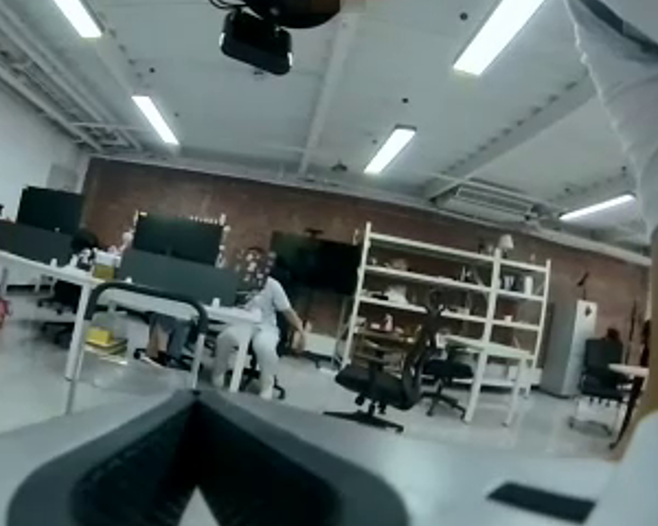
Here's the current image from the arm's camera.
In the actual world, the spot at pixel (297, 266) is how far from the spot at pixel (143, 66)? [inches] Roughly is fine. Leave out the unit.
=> 126
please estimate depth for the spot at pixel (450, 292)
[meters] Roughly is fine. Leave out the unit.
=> 5.12
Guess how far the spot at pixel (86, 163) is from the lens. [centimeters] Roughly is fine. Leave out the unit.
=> 403
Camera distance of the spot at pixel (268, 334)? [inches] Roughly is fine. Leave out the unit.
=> 107
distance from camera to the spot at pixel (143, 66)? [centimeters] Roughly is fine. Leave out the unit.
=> 255
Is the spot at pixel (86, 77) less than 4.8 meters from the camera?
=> yes
